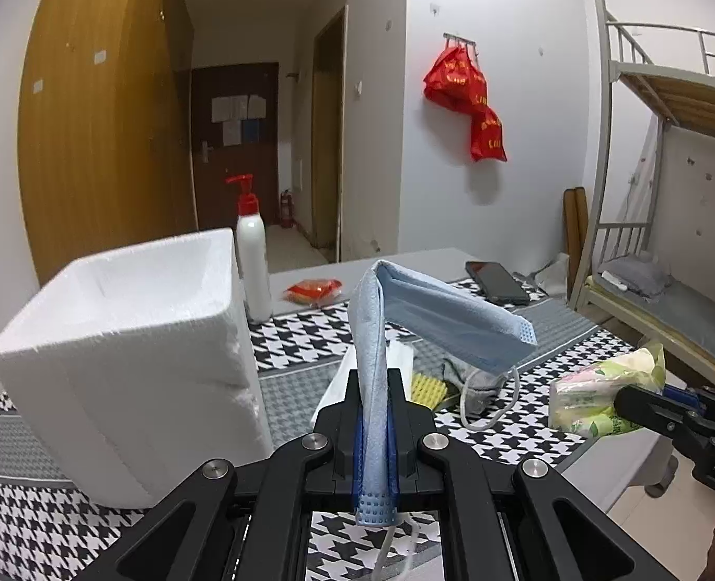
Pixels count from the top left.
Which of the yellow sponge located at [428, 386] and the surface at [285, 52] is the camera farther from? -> The surface at [285, 52]
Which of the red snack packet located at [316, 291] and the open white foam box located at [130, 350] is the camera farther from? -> The red snack packet
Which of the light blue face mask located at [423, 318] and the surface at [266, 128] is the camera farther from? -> The surface at [266, 128]
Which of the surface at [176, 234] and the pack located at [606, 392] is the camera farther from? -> The surface at [176, 234]
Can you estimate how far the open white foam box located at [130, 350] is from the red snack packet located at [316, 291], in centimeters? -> ~35.6 cm
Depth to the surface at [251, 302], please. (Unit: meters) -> ~0.424 m
